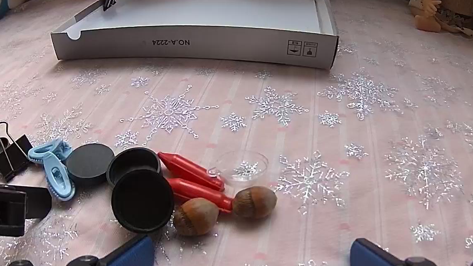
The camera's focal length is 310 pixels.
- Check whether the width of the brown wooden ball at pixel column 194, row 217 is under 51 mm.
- yep
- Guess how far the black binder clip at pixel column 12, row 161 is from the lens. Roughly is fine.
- around 178 mm
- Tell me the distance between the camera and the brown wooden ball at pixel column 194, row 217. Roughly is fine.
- around 151 mm
